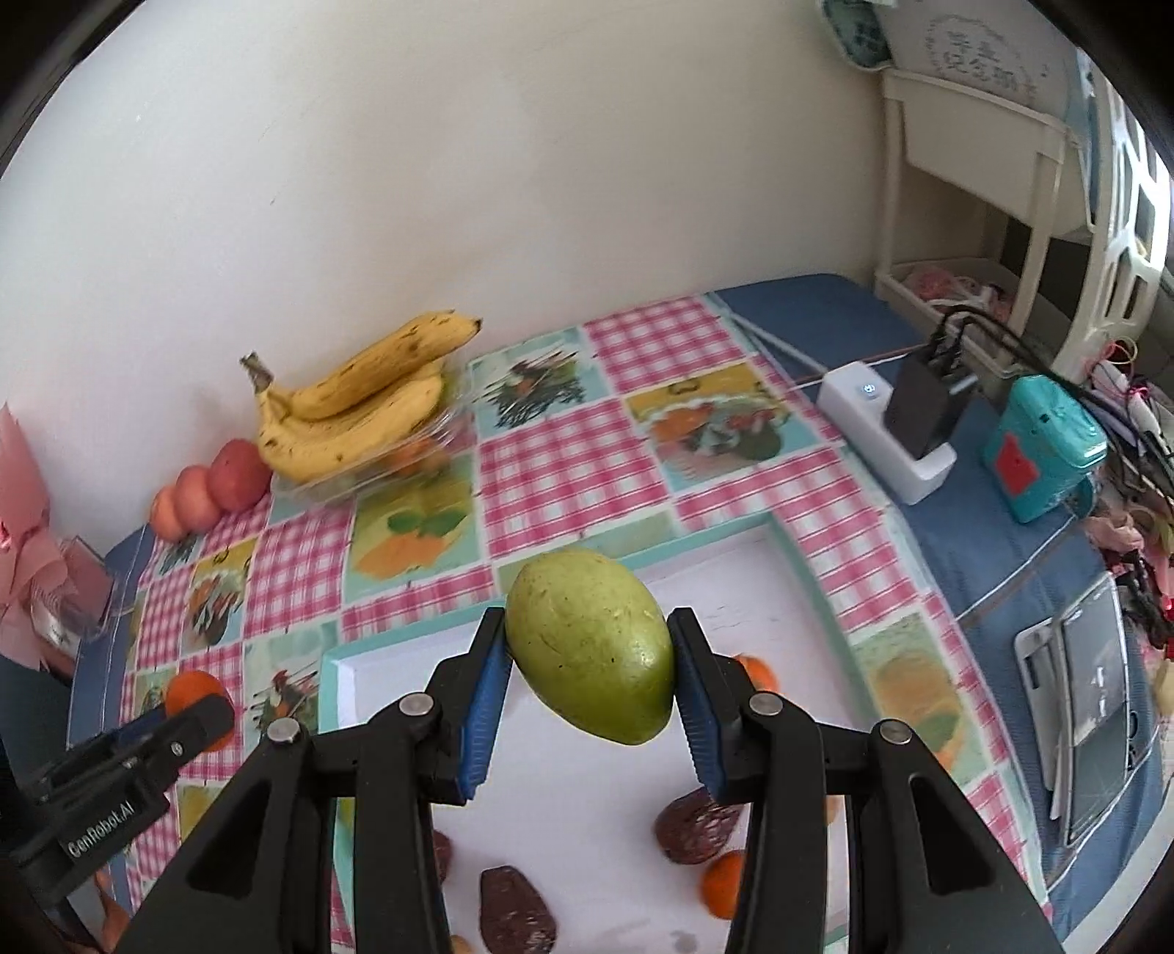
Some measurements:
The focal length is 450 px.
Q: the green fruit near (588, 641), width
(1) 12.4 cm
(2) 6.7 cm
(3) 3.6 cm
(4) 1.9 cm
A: 3
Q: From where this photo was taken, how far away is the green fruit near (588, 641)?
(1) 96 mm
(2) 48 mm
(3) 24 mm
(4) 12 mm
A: 1
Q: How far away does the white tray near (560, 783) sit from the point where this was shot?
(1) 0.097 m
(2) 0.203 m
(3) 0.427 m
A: 2
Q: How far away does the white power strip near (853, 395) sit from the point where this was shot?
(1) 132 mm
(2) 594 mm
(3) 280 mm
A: 3
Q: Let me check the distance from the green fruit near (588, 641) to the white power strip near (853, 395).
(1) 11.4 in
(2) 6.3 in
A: 1
